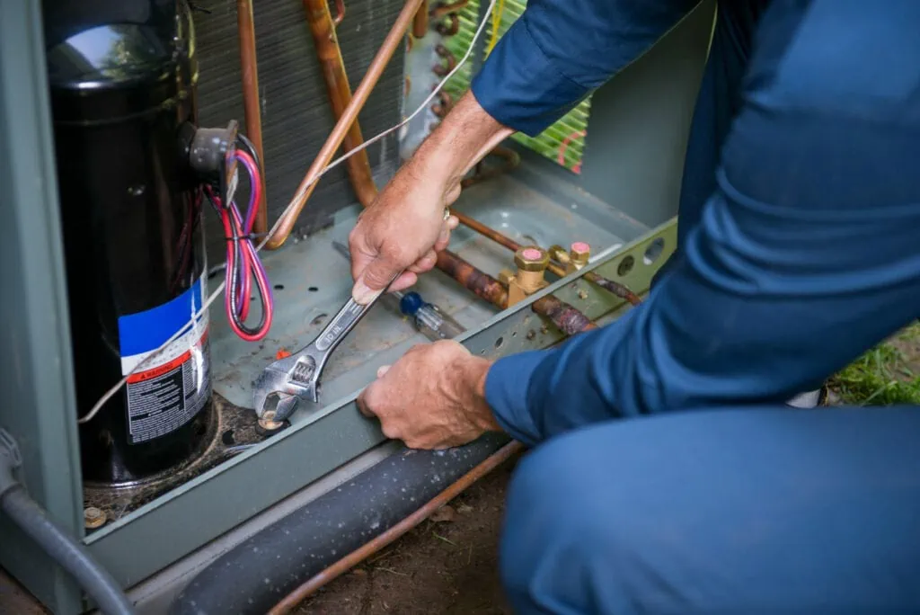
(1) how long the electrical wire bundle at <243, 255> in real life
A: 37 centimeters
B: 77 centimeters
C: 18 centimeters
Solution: C: 18 centimeters
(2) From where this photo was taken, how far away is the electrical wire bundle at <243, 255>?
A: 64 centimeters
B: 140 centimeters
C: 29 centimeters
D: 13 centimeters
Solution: B: 140 centimeters
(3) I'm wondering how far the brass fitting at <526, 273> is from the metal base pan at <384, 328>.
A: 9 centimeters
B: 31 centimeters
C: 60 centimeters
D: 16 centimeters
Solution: D: 16 centimeters
